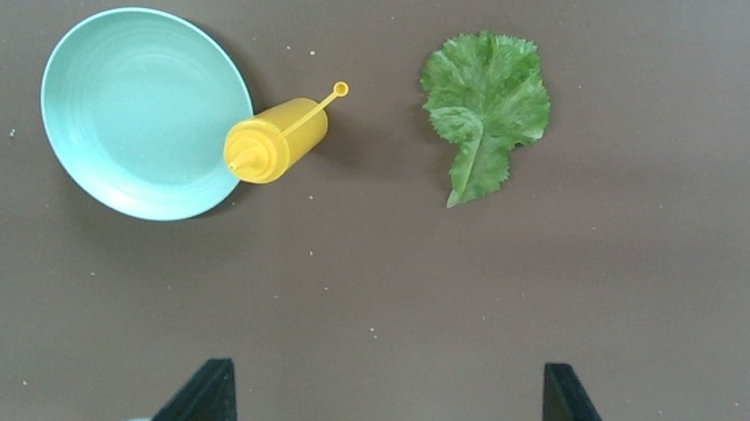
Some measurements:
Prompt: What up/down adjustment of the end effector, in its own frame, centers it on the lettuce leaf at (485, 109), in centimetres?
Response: You'd move 9.0 centimetres up.

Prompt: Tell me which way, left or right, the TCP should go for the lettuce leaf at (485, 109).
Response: Right, that's it.

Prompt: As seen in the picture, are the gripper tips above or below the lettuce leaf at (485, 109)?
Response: The gripper tips appear below the lettuce leaf at (485, 109) in the picture.

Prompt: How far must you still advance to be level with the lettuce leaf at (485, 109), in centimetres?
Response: 34.2 centimetres more.

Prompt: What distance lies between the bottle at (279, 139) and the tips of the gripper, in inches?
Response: Around 9.6 inches, I'd say.

